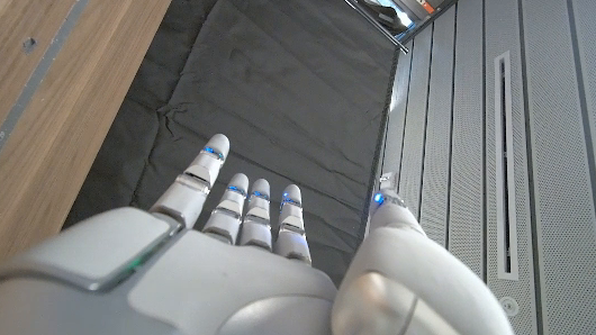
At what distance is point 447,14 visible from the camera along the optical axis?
217.3 cm

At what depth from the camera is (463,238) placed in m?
1.339

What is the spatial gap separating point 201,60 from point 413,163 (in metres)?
1.623

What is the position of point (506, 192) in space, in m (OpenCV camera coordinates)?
(1.074, 0.123, 1.248)

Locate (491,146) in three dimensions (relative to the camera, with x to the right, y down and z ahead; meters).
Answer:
(1.107, -0.106, 1.403)

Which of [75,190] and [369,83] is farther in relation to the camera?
[369,83]

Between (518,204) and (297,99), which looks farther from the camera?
(518,204)

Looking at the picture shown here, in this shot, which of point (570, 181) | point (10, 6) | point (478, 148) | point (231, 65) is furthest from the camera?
point (478, 148)

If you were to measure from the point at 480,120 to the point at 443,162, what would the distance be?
0.992 feet

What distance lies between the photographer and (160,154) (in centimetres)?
63.2

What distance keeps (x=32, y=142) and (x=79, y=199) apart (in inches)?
11.41

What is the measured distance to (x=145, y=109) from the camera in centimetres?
63.1

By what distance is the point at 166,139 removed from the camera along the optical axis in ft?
2.119

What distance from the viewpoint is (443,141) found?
1703 mm

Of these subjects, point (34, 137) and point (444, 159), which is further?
point (444, 159)

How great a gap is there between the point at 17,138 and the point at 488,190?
1709mm

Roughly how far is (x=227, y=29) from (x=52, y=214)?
24.30 inches

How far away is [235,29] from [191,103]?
26.9cm

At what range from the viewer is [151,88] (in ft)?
2.124

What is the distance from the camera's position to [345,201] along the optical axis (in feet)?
3.114

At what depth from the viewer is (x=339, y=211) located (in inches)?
36.38

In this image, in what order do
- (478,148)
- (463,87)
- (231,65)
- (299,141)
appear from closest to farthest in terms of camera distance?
(231,65) → (299,141) → (478,148) → (463,87)

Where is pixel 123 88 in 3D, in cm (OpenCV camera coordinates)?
(-34.3, -14.2, 51.1)
